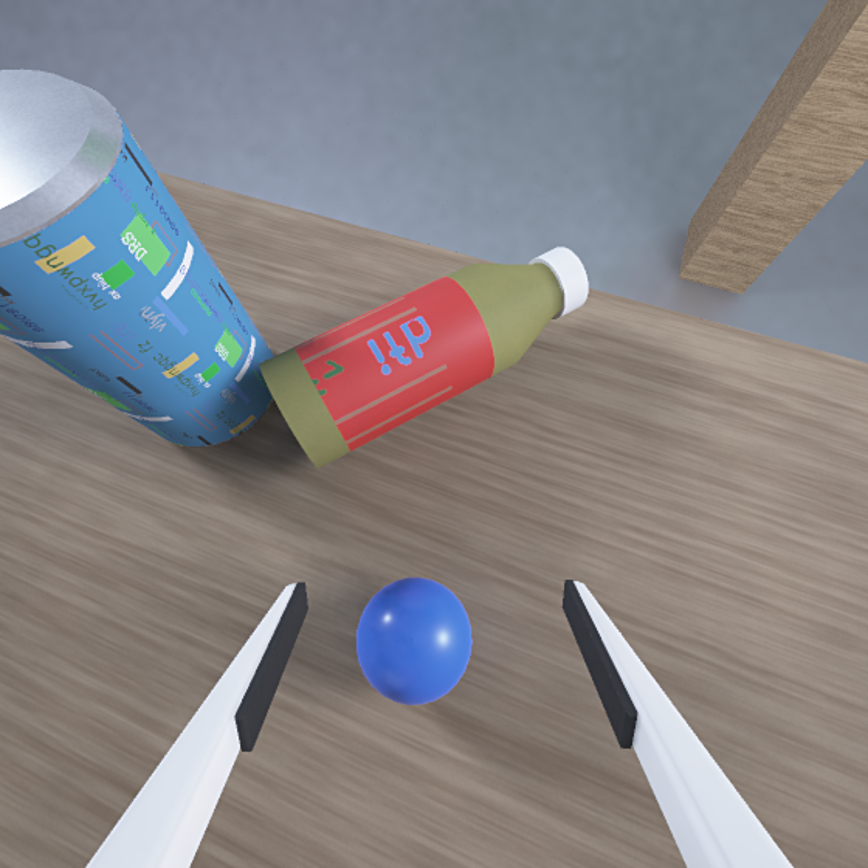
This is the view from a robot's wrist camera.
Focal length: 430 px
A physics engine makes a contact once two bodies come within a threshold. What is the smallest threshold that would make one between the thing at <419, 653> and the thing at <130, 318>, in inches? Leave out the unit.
4
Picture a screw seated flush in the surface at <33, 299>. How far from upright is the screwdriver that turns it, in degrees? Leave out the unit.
90
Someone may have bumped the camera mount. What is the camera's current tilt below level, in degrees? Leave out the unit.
67
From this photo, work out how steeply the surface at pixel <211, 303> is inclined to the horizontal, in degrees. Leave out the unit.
90
